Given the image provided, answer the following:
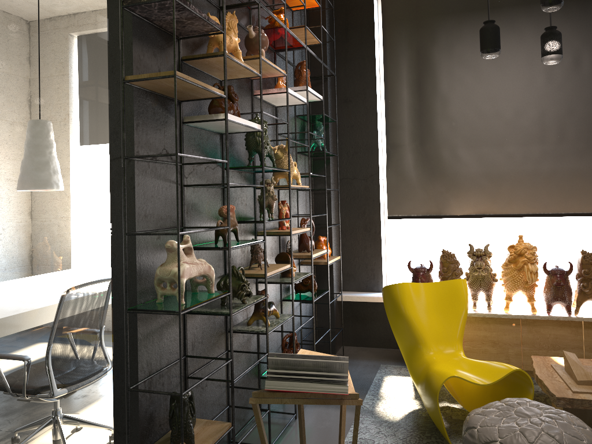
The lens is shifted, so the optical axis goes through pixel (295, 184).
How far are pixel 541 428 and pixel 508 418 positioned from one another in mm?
188

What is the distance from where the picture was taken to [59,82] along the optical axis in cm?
199

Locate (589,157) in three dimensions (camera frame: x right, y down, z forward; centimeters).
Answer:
(266, -25, 462)

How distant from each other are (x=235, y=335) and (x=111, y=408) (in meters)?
1.14

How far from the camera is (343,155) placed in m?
5.33

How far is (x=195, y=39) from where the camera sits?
114 inches

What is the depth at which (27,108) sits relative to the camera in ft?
6.05

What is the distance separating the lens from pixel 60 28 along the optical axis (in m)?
2.01

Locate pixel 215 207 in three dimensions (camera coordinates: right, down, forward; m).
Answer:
(-0.48, 0.14, 3.07)

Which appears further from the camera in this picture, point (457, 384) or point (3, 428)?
point (457, 384)

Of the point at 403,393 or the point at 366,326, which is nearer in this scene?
the point at 403,393

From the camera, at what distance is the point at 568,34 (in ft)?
15.4

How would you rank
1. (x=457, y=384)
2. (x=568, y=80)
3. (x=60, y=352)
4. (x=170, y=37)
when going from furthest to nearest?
1. (x=568, y=80)
2. (x=457, y=384)
3. (x=170, y=37)
4. (x=60, y=352)

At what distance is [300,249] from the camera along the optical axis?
4.25m

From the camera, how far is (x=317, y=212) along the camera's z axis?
509 centimetres

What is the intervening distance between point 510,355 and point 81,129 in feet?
12.4

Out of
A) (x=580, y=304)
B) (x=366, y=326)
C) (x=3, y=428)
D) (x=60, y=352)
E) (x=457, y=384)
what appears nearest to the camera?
(x=3, y=428)

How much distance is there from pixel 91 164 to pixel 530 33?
427 centimetres

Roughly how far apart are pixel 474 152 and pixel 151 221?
3491mm

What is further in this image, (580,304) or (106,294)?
(580,304)

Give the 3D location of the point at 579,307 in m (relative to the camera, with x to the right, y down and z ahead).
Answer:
(2.26, 0.98, 4.08)

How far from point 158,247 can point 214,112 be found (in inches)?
31.4

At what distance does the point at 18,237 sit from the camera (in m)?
1.78
